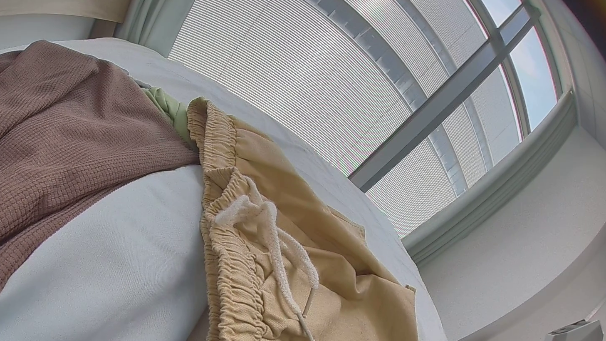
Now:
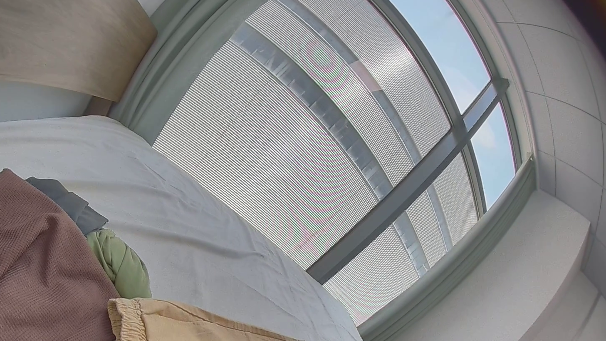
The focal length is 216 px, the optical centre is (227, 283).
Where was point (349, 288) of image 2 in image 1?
[392, 198]
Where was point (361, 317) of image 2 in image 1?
[403, 231]
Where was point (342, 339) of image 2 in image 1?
[392, 244]
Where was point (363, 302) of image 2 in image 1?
[406, 214]
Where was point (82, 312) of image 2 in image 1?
[147, 137]
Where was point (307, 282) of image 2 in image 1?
[351, 185]
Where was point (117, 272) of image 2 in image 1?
[174, 117]
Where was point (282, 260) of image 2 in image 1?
[323, 161]
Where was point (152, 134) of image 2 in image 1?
[164, 49]
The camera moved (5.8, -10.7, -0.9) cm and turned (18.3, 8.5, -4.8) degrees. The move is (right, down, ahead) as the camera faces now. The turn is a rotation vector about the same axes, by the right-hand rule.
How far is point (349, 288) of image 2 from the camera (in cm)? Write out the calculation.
Match in image 1: (392, 198)
Lens distortion: too large to triangulate
Depth ≈ 152.8 cm
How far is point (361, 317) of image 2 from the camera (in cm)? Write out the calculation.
Match in image 1: (403, 231)
Lens distortion: too large to triangulate
Depth ≈ 169.4 cm
